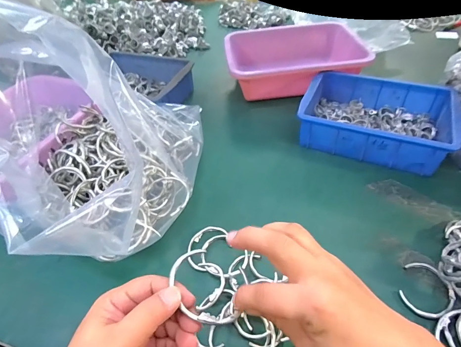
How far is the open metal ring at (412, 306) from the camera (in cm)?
34.7
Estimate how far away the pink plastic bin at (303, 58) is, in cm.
67.8
